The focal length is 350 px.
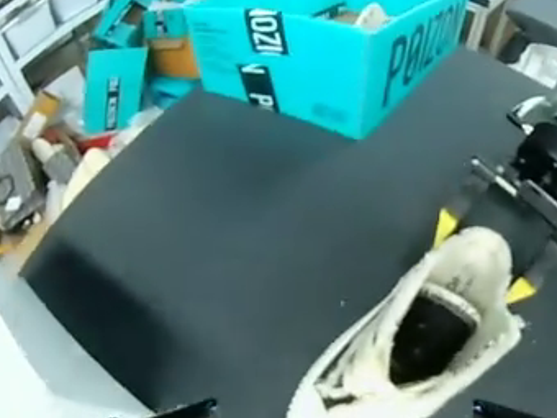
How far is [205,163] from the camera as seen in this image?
0.424 m

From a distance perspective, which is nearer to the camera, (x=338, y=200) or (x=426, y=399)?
(x=426, y=399)

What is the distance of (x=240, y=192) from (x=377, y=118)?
200 mm

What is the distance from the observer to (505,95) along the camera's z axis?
1.610 ft

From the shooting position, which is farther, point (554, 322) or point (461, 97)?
point (461, 97)

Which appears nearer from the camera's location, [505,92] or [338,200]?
[338,200]

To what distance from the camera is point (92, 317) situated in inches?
12.62

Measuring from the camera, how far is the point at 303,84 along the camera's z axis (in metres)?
0.404

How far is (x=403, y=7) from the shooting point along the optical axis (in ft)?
1.945

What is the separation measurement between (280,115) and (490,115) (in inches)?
12.49

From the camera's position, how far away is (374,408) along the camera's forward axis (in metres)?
0.187

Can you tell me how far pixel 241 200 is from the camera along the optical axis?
0.384 m

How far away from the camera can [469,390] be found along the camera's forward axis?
0.780 ft

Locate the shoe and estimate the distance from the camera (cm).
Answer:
(408, 351), 25.3 cm

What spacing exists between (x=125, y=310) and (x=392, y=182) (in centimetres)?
32.0

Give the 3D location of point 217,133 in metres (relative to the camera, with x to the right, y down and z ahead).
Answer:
(-0.084, -0.103, 0.456)

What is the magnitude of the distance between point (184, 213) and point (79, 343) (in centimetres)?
18.3

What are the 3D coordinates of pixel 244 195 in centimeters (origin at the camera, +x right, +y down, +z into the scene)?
(-3.7, -1.5, 38.7)
